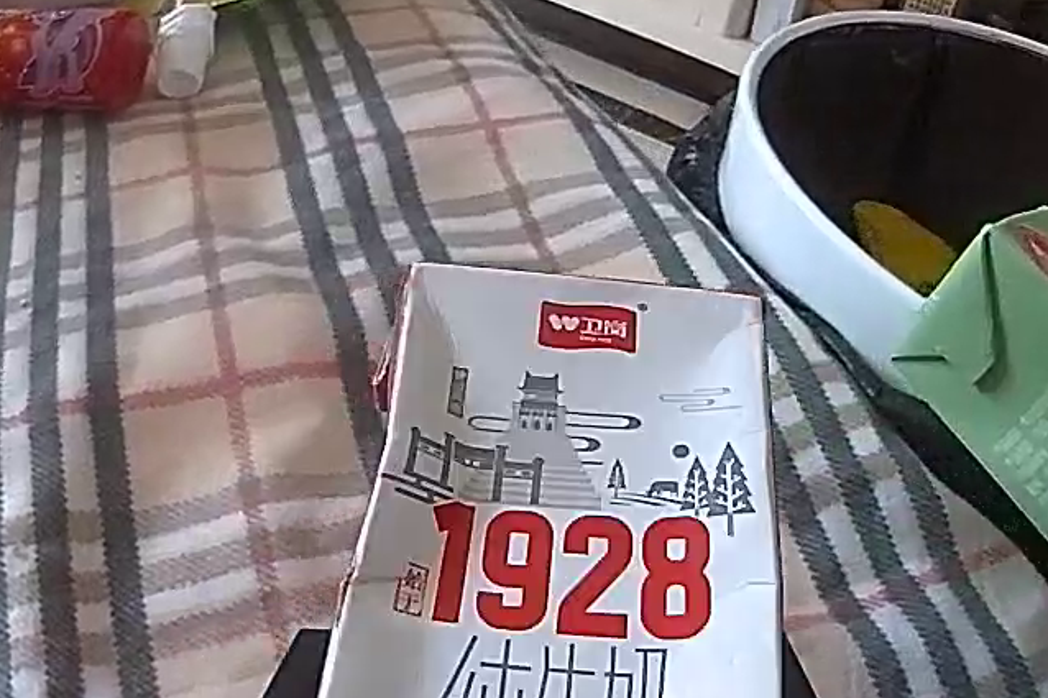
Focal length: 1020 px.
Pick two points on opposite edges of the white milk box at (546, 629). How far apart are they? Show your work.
Physical size ≈ 4.5 cm
Edge pixels: (340, 610), (778, 652)
Apparent size = √((778 - 340)² + (652 - 610)²) = 440 px
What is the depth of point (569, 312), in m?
0.129
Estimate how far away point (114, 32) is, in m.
0.254
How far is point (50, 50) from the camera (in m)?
0.249
